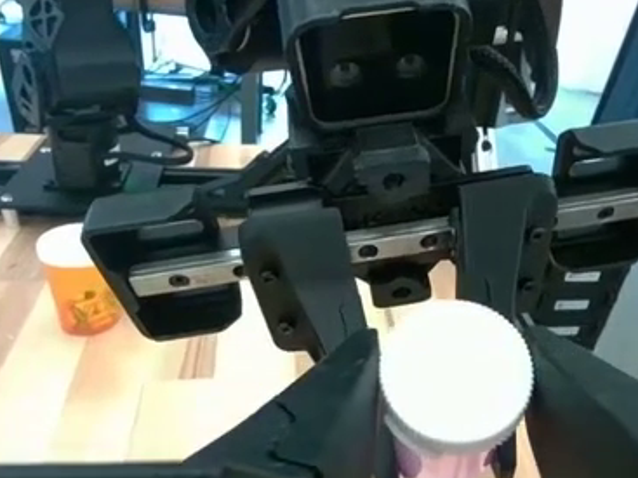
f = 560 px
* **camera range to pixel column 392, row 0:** 0.137 metres
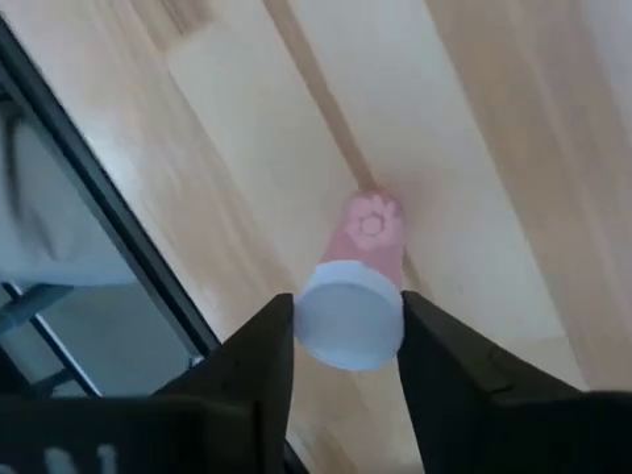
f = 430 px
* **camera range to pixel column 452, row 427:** 0.072 metres
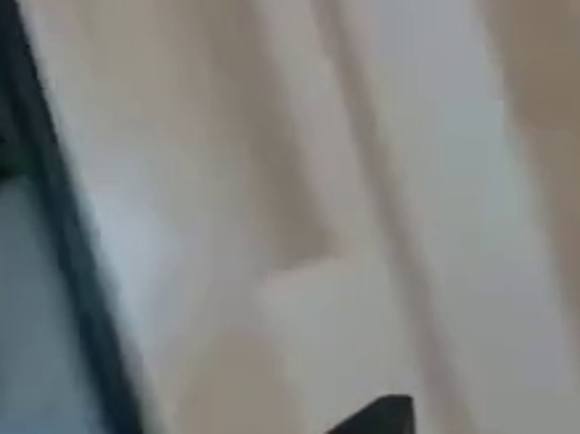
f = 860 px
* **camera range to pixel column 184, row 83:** 0.274 metres
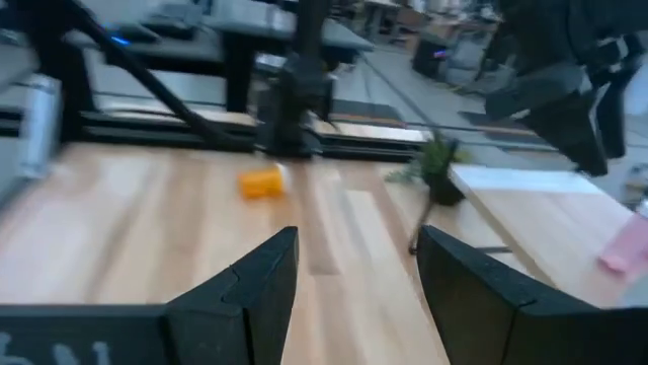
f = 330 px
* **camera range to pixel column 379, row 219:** 0.517 metres
